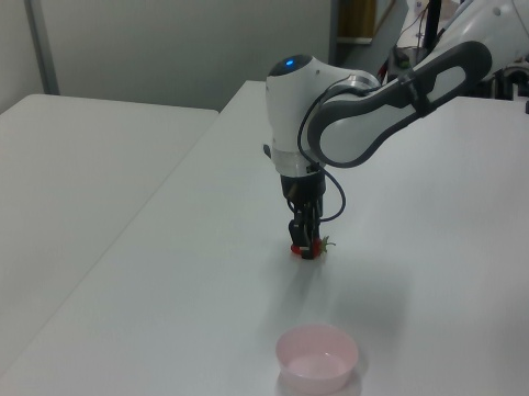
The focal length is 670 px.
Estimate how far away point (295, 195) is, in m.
1.125
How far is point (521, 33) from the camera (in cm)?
85.7
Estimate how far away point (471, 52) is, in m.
0.861
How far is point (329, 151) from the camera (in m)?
0.953
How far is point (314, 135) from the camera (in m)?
0.961
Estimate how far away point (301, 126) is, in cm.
103.8
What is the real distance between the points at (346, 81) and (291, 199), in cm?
22.2
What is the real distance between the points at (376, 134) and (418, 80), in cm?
8.9
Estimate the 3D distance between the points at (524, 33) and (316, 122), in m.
0.283
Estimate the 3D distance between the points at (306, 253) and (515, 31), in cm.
48.9
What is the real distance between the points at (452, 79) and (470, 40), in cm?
5.2
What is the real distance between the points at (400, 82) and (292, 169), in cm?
24.1
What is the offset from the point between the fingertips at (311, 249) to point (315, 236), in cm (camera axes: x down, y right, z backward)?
-2.5, 1.0, -1.0
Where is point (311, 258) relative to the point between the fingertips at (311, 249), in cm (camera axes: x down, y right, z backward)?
1.6, -0.4, 2.6
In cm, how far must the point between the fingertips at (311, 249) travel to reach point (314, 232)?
3.3
